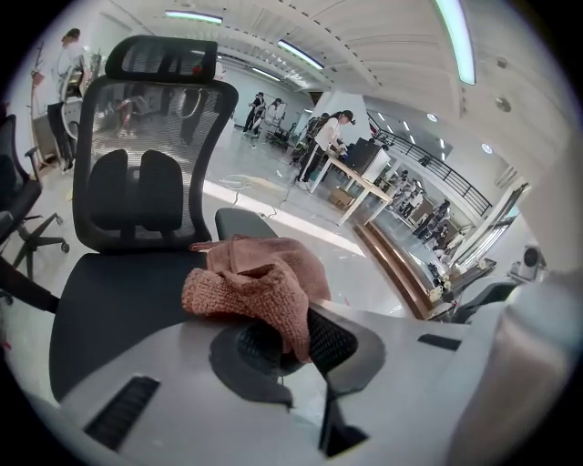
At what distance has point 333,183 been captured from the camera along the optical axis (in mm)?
3943

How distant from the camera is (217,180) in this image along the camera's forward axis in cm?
153.3

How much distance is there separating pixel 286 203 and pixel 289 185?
66.3 centimetres

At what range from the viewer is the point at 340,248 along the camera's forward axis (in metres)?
1.649

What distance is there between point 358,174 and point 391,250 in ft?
4.370

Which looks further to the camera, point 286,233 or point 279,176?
point 279,176

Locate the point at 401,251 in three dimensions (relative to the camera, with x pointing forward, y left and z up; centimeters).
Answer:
(206.3, -194.7, -34.8)

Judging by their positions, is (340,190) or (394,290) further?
(340,190)

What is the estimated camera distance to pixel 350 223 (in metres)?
2.328

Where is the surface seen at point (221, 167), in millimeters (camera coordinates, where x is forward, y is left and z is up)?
(1826, 1054, 984)

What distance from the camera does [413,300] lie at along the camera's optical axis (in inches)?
55.73

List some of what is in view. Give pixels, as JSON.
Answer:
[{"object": "cloth", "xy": [259, 286]}]

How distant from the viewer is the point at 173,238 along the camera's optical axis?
1.247ft

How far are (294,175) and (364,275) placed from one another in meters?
2.386

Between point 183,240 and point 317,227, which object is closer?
point 183,240

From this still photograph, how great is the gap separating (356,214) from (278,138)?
406.1 cm

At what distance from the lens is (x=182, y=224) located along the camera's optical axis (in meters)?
0.373

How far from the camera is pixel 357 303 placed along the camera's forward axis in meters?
1.143
